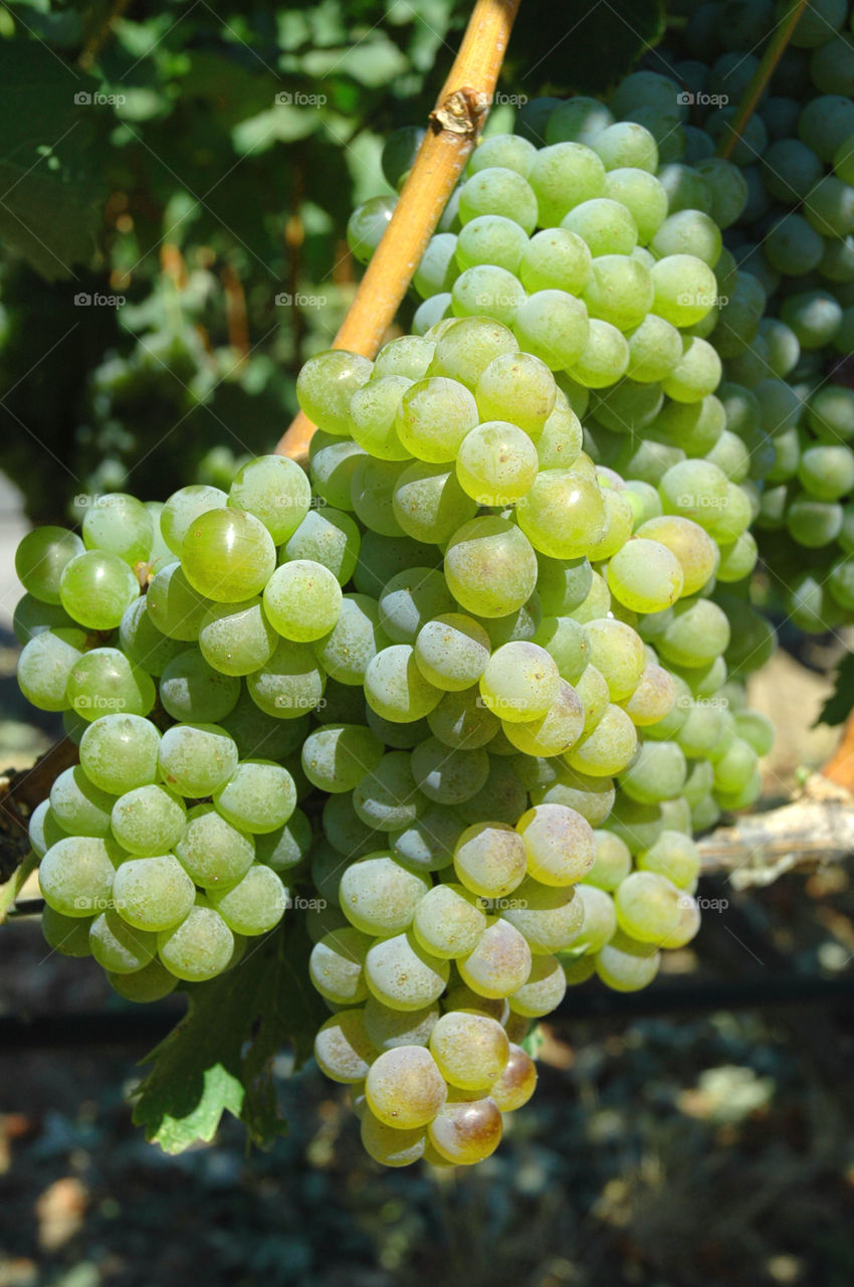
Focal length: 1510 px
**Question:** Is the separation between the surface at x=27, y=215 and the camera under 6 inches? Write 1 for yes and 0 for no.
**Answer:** 0

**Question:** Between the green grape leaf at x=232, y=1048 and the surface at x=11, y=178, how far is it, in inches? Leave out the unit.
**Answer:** 7.3

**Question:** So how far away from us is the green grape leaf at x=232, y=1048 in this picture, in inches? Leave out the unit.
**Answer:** 11.5

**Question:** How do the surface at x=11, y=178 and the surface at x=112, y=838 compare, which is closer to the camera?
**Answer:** surface at x=112, y=838

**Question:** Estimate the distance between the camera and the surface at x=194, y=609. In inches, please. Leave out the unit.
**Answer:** 9.4

